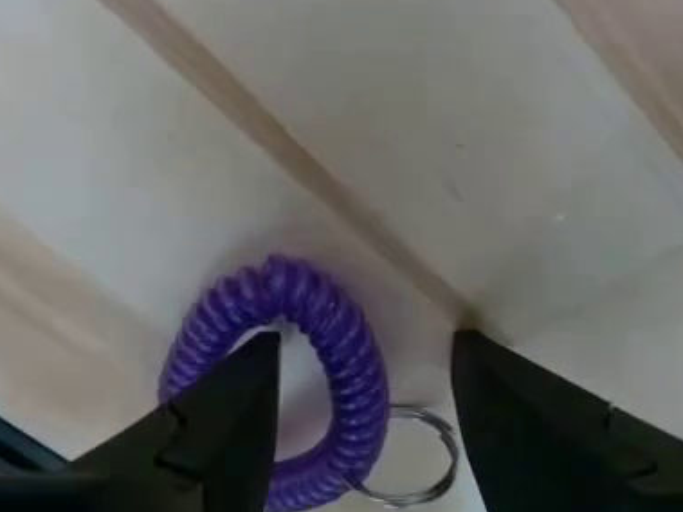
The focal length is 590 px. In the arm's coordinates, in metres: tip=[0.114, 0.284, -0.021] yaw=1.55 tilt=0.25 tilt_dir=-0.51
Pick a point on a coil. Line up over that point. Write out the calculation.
Coil: at (357, 399)
Where the gripper would land: (368, 355)
Gap right in the image ≈ -0.002 m
Gap up in the image ≈ 0.002 m
Image right, in the arm's axes = (cos(yaw), sin(yaw)) = (cos(1.55), sin(1.55)) = (0.021, 1.000)
Image up, in the arm's axes = (-sin(yaw), cos(yaw)) = (-1.000, 0.021)
Move = gap right * image right + gap up * image up = -0.002 * (0.021, 1.000) + 0.002 * (-1.000, 0.021) = (-0.002, -0.002) m
Goal = tip + move = (0.114, 0.284) + (-0.002, -0.002) = (0.112, 0.282) m
Length of the move = sqrt((-0.002)^2 + (-0.002)^2) = 0.003 m
Lined up already (within 0.02 m)? 0.003 < 0.02, so yes
